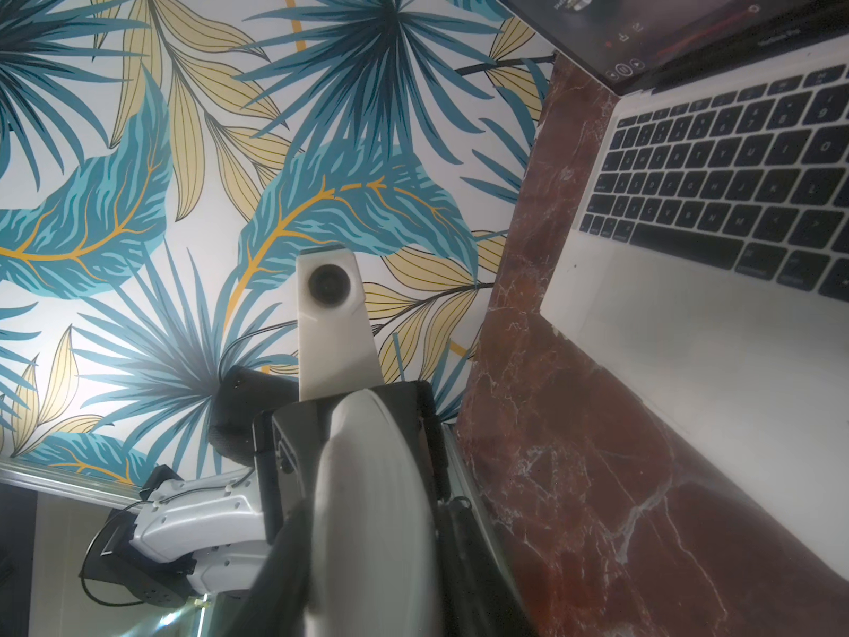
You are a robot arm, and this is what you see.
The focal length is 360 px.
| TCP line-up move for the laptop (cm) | right by 21, then up by 1 |
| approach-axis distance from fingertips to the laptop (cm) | 14 |
